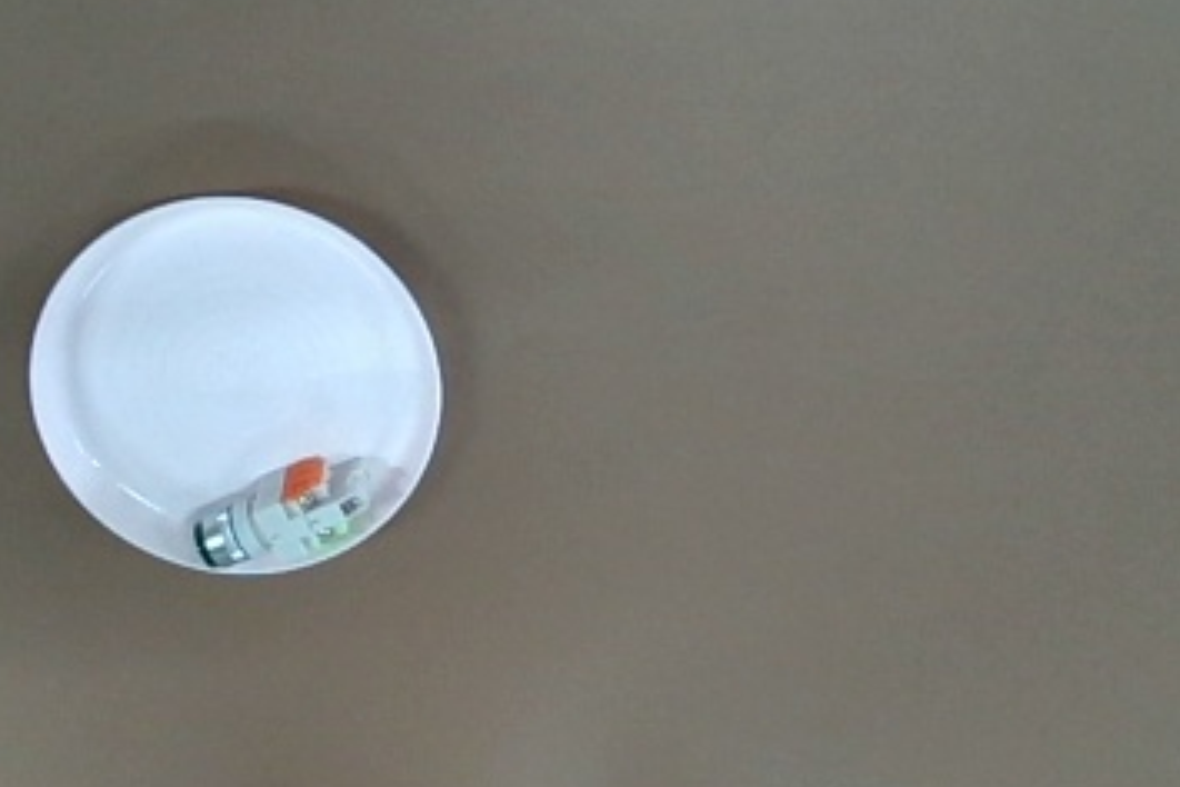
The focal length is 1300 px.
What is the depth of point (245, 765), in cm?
67.2
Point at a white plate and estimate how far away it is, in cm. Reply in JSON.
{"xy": [195, 365], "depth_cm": 58.6}
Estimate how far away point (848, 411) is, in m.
0.605
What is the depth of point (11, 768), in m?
0.671
